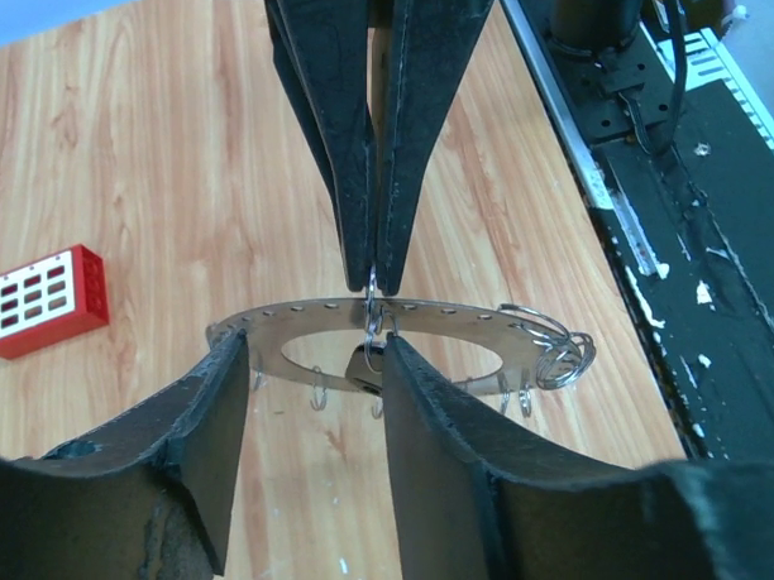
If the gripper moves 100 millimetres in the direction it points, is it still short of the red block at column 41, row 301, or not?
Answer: Yes.
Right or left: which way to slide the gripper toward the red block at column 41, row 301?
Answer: Left.
